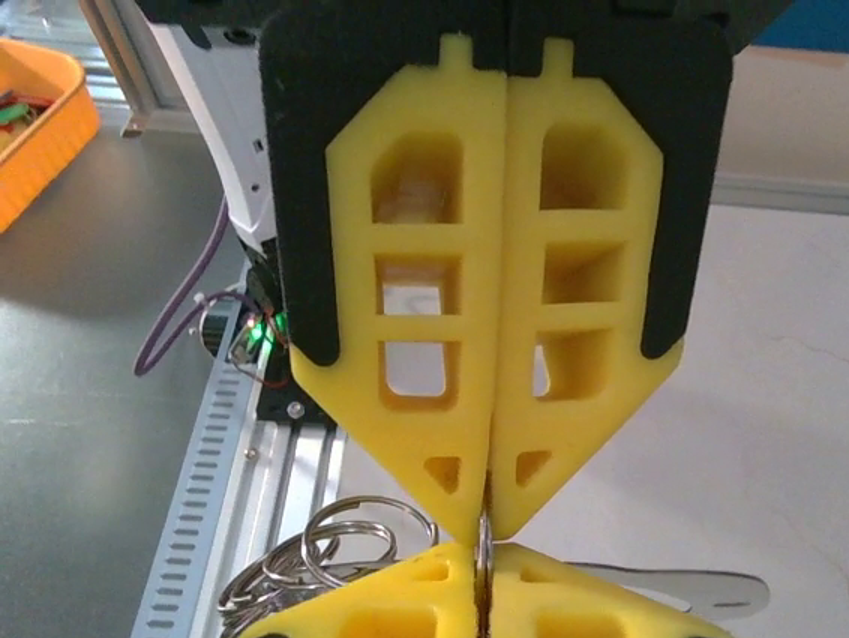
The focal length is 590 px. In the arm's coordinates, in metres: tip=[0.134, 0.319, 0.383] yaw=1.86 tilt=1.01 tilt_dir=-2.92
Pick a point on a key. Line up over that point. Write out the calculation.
Key: at (483, 578)
Going straight down, the gripper lands at: (485, 571)
Error right in the picture: about -0.002 m
Error up in the picture: about -0.003 m
Picture right, in the arm's axes = (cos(yaw), sin(yaw)) = (cos(1.86), sin(1.86)) = (-0.285, 0.958)
Picture up, in the arm's axes = (-sin(yaw), cos(yaw)) = (-0.958, -0.285)
Move = error right * picture right + error up * picture up = -0.002 * (-0.285, 0.958) + (-0.003) * (-0.958, -0.285) = (0.003, -0.001) m
Goal = tip + move = (0.134, 0.319) + (0.003, -0.001) = (0.137, 0.318) m
Distance to move = sqrt(0.003^2 + (-0.001)^2) = 0.003 m
Lined up before moving (within 0.02 m)? 0.003 < 0.02, so yes
